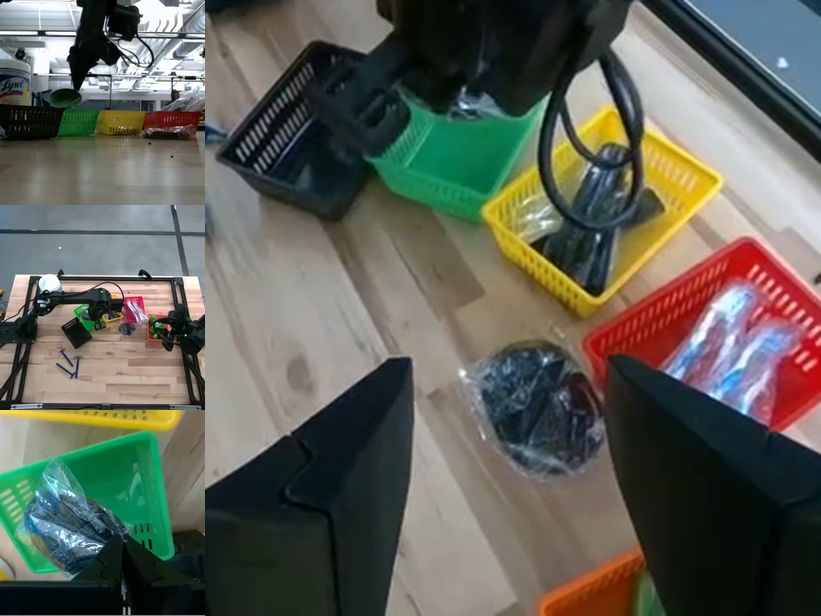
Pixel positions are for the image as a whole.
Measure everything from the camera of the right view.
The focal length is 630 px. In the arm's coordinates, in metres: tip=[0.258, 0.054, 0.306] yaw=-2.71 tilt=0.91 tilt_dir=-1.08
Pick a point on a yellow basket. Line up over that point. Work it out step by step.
Yellow basket: pixel (603, 214)
Going straight down, the gripper lands at: (513, 573)
Error right in the picture: about 0.080 m
Error up in the picture: about 0.254 m
Picture right, in the arm's axes = (cos(yaw), sin(yaw)) = (cos(-2.71), sin(-2.71)) = (-0.908, -0.418)
Picture up, in the arm's axes = (-sin(yaw), cos(yaw)) = (0.418, -0.908)
Move = error right * picture right + error up * picture up = 0.080 * (-0.908, -0.418) + 0.254 * (0.418, -0.908) = (0.034, -0.264) m
Target = tip + move = (0.258, 0.054) + (0.034, -0.264) = (0.292, -0.210) m
Length of the move = sqrt(0.034^2 + (-0.264)^2) = 0.266 m
Lined up already (within 0.02 m)? 0.266 >= 0.02, so no
